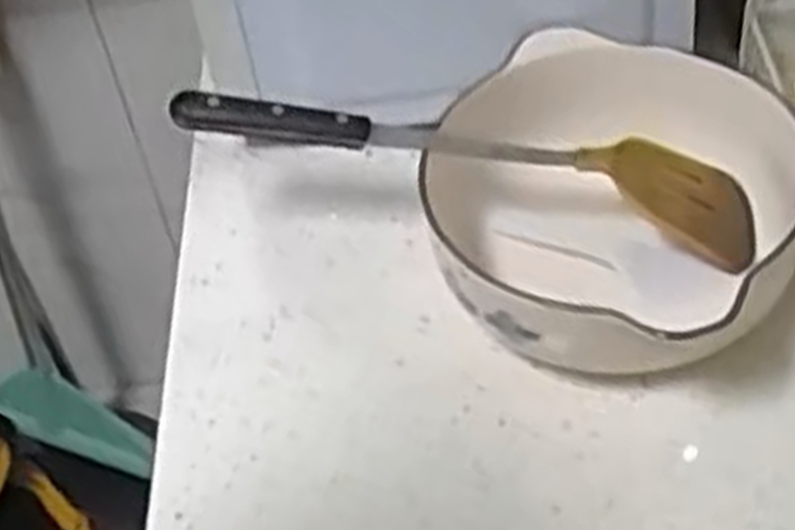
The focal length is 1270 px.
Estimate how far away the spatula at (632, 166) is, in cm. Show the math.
Edge pixels: (173, 95), (757, 248)
Real size ≈ 35.7 cm
Size in pixels = √((757 - 173)² + (248 - 95)²) = 604 px
Distance from the camera = focal length × real size / size in pixels = 1270 × 35.7 / 604 = 75.1 cm
